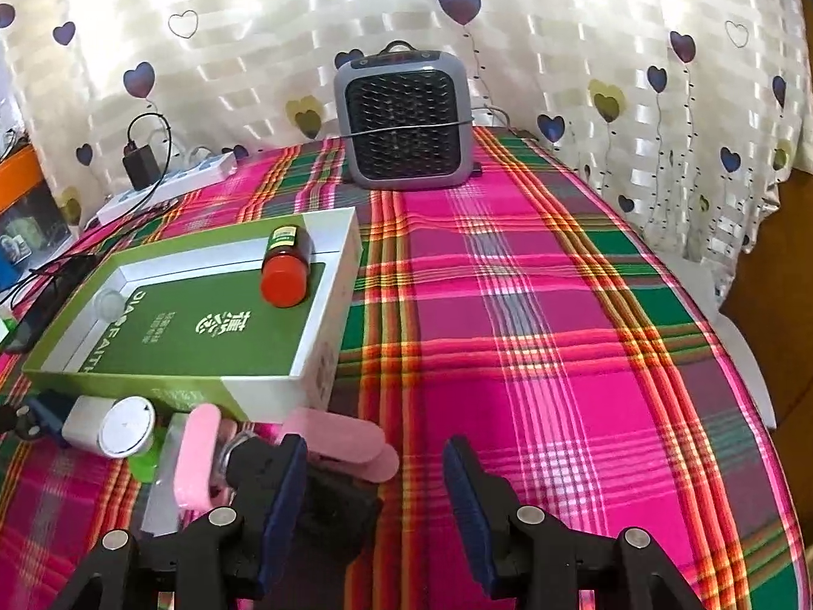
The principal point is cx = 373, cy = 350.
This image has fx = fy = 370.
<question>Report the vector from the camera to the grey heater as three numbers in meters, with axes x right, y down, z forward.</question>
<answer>(0.026, -0.206, 0.266)</answer>
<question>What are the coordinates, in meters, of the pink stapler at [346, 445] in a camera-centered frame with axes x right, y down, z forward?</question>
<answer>(-0.010, 0.035, 0.136)</answer>
